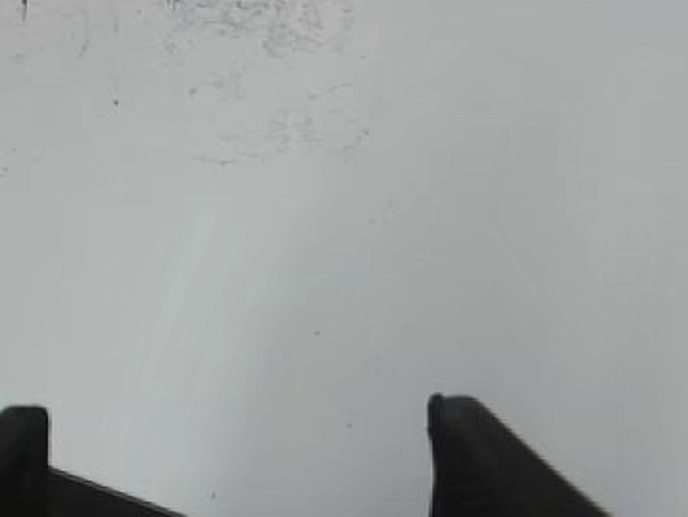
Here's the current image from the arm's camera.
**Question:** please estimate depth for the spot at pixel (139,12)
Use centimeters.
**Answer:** 35.9cm

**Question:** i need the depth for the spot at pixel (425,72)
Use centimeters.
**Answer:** 36.3cm

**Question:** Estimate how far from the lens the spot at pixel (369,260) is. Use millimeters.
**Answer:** 332mm

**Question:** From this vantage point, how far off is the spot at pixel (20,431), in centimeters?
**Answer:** 10.3cm

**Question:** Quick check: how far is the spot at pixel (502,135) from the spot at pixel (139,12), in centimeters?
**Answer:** 14.5cm

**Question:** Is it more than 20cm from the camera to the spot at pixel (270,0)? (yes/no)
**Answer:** yes

